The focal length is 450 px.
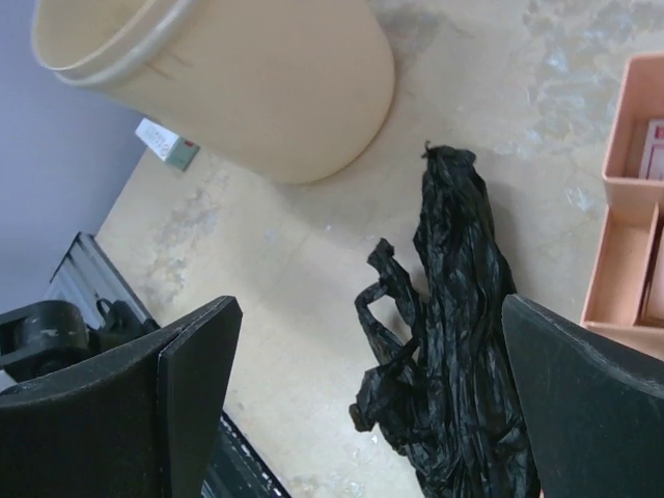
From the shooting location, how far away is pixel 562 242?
0.335 meters

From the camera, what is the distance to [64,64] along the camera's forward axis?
38.3cm

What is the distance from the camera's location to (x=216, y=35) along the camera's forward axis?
1.011ft

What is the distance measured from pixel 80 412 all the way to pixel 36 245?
788 mm

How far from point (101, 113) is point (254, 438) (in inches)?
20.96

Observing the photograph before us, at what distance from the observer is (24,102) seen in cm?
64.0

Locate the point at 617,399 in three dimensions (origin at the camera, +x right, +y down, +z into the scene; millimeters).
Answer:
(51, 27, 74)

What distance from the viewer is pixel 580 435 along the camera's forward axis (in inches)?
3.49

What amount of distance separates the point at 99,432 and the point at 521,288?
0.327 m

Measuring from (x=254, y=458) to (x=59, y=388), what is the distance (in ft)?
1.368

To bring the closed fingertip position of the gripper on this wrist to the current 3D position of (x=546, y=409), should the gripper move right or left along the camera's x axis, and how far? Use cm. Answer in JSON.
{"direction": "right", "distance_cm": 4.1}

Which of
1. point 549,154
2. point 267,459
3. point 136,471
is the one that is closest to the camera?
point 136,471

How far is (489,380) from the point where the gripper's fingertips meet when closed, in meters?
0.167

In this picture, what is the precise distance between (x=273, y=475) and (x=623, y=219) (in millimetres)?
376

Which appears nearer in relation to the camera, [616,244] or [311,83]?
[616,244]

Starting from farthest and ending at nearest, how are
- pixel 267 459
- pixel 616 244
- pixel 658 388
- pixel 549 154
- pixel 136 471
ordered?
pixel 267 459, pixel 549 154, pixel 616 244, pixel 136 471, pixel 658 388

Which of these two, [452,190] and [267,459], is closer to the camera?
[452,190]

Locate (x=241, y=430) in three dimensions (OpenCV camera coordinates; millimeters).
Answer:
(-93, 187, 471)

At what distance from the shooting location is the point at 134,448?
87 millimetres

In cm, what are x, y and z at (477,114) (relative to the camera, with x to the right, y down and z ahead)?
(13.6, -12.5, 41.0)

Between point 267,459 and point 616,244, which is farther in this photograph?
point 267,459

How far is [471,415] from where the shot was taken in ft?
0.856

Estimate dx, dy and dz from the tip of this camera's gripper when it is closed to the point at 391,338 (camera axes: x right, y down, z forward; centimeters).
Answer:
(3.7, 5.6, 21.7)

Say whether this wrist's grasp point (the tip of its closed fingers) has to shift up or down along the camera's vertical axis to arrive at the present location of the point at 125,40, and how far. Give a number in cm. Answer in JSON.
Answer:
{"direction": "up", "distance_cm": 14.7}

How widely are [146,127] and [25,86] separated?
5.85 inches

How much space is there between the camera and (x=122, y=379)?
0.085 metres

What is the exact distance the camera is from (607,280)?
0.291m
